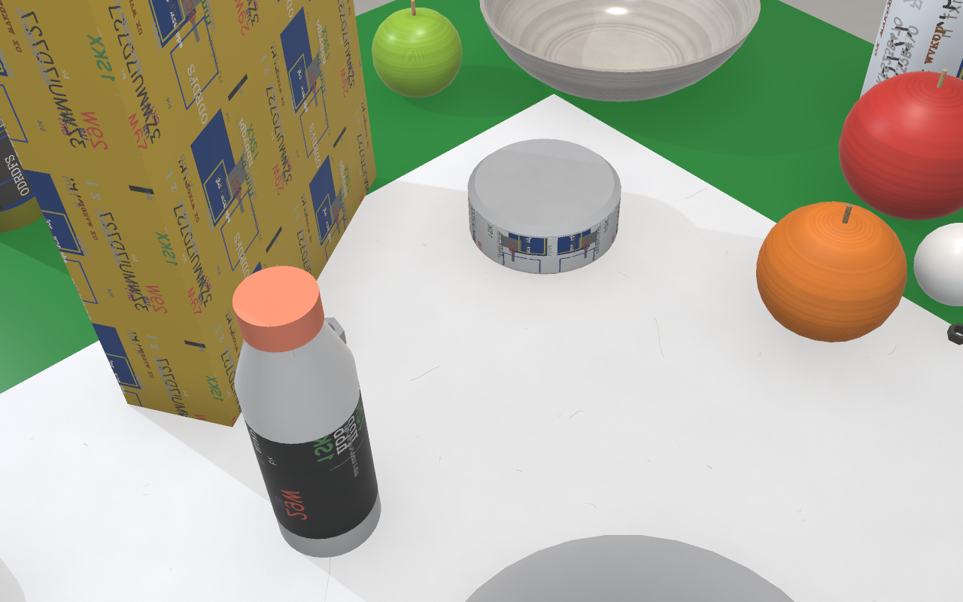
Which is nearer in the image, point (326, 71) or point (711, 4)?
point (326, 71)

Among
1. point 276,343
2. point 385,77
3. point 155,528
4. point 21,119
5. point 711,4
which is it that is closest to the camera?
point 276,343

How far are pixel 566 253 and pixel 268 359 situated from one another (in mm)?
223

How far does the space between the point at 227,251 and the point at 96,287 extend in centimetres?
5.7

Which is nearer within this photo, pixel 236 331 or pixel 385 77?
pixel 236 331

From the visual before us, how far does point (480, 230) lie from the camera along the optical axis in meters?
0.543

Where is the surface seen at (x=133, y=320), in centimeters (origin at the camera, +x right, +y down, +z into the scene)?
(-15.3, 0.9, 43.7)

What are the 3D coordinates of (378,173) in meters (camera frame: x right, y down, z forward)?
(-0.063, -0.079, 0.614)

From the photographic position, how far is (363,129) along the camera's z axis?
0.575 meters

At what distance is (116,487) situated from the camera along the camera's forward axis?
0.455 m

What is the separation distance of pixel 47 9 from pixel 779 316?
347 mm

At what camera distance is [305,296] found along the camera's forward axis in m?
0.345

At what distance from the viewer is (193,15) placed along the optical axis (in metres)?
0.380

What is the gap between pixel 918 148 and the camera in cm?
51.6

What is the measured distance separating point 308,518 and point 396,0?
1.586 ft

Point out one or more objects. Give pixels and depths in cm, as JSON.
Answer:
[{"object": "bottle", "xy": [305, 414], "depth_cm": 35.9}]

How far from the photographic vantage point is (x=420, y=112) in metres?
0.659

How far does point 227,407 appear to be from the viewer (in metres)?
0.467
